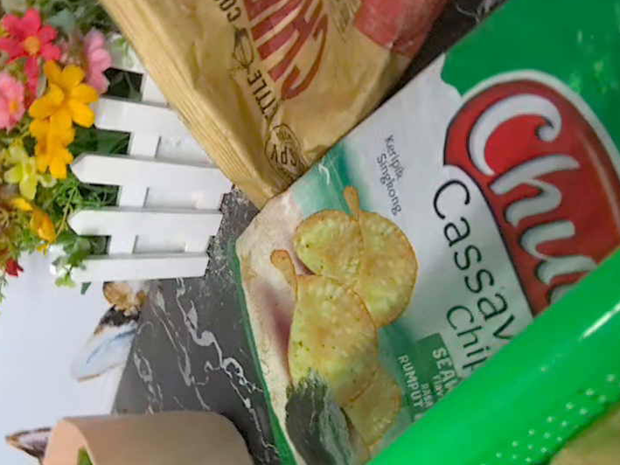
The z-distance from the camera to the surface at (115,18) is thirty-two centimetres.
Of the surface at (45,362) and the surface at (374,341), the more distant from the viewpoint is the surface at (45,362).
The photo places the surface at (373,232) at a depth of thirty-one centimetres.
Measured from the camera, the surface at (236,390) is forty-five centimetres away.
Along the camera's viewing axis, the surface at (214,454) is forty centimetres out.
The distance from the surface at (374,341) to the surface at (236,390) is eighteen centimetres.
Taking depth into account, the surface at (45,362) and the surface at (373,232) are forty-five centimetres apart.
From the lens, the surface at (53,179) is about thirty-six centimetres away.
